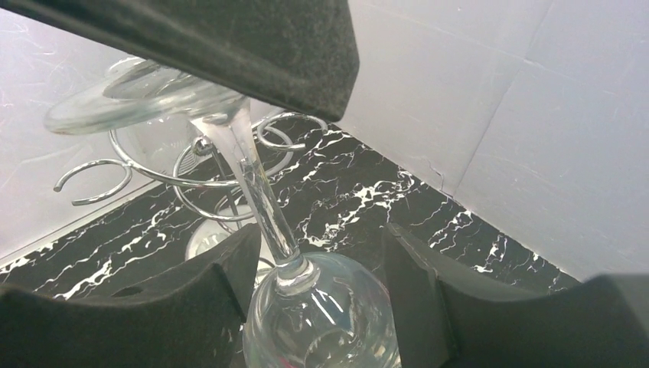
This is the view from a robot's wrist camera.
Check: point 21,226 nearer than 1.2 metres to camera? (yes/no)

yes

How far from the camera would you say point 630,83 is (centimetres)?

roughly 30.5 centimetres

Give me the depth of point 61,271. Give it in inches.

roughly 16.9 inches

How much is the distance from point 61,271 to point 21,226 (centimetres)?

roughly 13.2 centimetres

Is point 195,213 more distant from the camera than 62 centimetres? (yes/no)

no

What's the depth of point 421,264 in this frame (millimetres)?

roughly 93 millimetres

